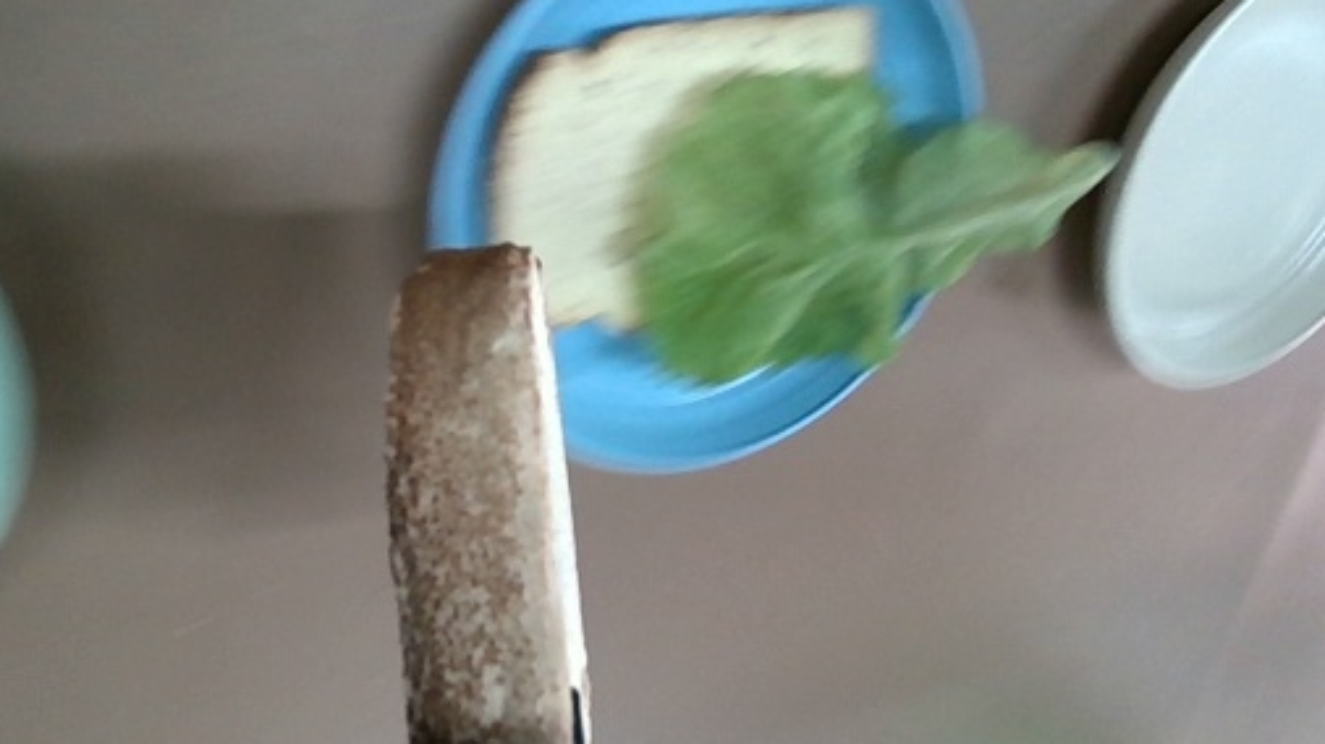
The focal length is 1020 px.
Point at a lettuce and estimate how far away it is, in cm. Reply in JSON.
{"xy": [792, 213], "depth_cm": 33.1}
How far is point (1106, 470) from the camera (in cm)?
52.8
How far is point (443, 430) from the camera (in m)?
0.117
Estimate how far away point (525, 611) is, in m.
0.114
